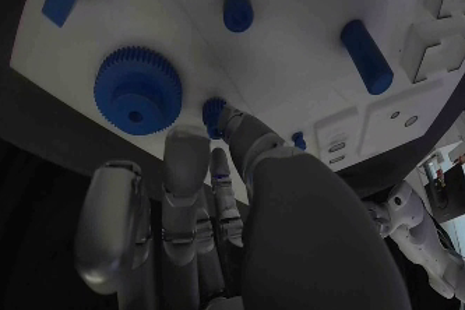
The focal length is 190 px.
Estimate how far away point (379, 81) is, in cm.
8.1
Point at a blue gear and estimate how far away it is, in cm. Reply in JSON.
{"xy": [136, 88], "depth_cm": 9.2}
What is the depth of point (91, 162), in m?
0.16
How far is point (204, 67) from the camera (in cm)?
11.4
